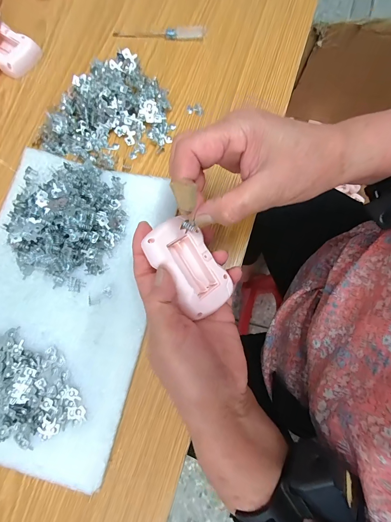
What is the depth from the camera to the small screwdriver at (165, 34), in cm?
34.9
